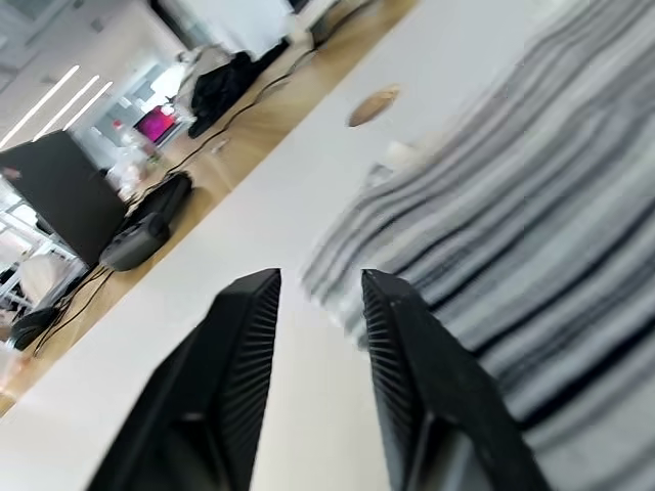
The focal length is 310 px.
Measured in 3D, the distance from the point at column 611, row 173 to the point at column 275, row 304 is 120 millimetres.
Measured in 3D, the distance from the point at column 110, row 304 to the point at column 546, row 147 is 473 millimetres.
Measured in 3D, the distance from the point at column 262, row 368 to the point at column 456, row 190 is 118 millimetres.
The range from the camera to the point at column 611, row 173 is 104 millimetres.
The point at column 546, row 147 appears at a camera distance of 125 millimetres.
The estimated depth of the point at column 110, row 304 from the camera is 402 millimetres.
